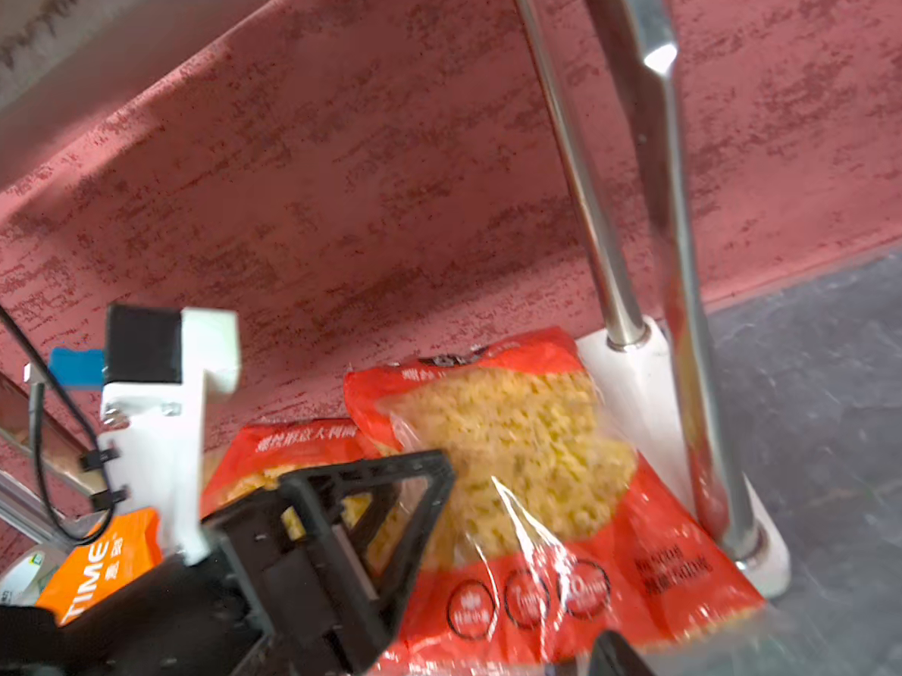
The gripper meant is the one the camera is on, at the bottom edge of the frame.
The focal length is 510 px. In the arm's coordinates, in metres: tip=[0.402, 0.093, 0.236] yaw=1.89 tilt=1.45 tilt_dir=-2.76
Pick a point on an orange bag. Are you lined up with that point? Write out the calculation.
Orange bag: at (569, 551)
Where the gripper would land, going straight down: below the image
Offset right in the image ≈ 0.012 m
Offset up in the image ≈ 0.094 m
Image right, in the arm's axes = (cos(yaw), sin(yaw)) = (cos(1.89), sin(1.89)) = (-0.314, 0.949)
Image up, in the arm's axes = (-sin(yaw), cos(yaw)) = (-0.949, -0.314)
Move = offset right * image right + offset up * image up = 0.012 * (-0.314, 0.949) + 0.094 * (-0.949, -0.314) = (-0.093, -0.018) m
Target = tip + move = (0.402, 0.093) + (-0.093, -0.018) = (0.309, 0.075) m
Length of the move = sqrt((-0.093)^2 + (-0.018)^2) = 0.095 m
Lined up (within 0.02 m)? 0.095 >= 0.02, so no
